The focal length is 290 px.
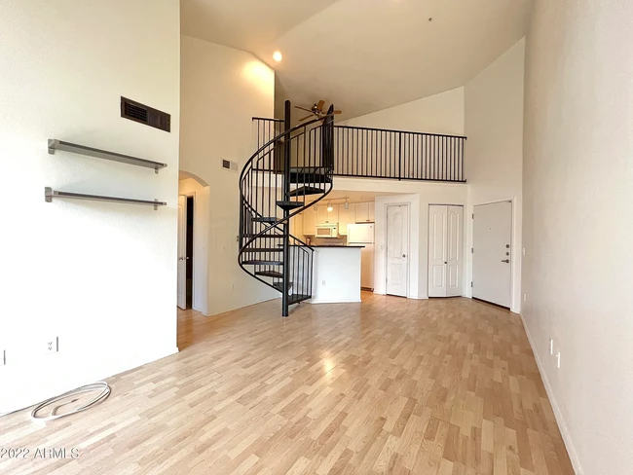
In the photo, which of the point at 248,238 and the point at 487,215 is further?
the point at 487,215

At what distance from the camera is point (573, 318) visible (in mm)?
1829

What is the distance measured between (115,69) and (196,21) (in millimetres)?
2357

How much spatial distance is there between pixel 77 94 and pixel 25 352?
209 centimetres

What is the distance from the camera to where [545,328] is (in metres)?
2.66

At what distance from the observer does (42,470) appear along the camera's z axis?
62.1 inches

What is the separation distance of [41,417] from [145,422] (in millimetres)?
786

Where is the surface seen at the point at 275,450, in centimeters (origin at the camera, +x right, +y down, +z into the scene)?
(-25, 130, 174)

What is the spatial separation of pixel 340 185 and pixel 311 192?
1156mm

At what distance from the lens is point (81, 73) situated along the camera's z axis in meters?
2.41

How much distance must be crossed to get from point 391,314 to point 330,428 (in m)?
3.15

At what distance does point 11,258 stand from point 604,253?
12.0 ft

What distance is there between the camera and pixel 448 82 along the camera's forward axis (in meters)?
6.43

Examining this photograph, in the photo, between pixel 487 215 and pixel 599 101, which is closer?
pixel 599 101

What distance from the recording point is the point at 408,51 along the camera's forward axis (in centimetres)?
548

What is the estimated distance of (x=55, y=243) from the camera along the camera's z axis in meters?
2.28

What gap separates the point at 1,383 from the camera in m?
2.04

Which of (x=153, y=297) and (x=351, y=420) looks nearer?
(x=351, y=420)

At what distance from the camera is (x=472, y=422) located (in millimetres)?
2021

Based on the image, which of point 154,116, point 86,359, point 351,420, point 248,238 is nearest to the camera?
point 351,420

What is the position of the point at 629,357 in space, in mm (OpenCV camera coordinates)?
(1221, 469, 1112)

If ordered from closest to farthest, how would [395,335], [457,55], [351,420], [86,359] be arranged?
[351,420]
[86,359]
[395,335]
[457,55]

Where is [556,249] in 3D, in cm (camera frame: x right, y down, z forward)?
(195, 10, 232)
